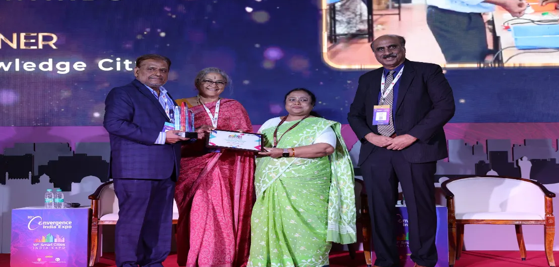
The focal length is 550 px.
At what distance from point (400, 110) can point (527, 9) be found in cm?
230

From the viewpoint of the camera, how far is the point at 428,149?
12.2 ft

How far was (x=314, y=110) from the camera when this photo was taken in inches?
205

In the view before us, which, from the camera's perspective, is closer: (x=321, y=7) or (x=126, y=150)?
(x=126, y=150)

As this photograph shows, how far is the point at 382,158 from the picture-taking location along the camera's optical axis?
3.84 m

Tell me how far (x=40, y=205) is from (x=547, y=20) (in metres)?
5.01

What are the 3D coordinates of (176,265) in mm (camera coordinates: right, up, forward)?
(-809, -1033, 4307)

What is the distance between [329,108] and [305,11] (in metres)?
0.95

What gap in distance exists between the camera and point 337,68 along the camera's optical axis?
520 cm

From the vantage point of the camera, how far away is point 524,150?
5144 millimetres

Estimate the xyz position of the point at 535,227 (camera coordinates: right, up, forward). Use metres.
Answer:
(2.35, -0.86, 5.13)

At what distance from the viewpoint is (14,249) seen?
4.15 meters

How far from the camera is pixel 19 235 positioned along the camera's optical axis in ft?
13.7

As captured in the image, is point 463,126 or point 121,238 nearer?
point 121,238

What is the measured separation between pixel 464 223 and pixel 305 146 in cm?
155

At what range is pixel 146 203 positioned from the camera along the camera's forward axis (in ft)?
11.6

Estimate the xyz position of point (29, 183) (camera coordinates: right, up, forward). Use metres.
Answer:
(-2.32, -0.47, 5.07)

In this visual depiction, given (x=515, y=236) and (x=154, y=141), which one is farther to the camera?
(x=515, y=236)

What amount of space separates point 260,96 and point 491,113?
7.06ft

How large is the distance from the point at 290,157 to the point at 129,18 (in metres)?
2.34

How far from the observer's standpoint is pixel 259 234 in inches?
151
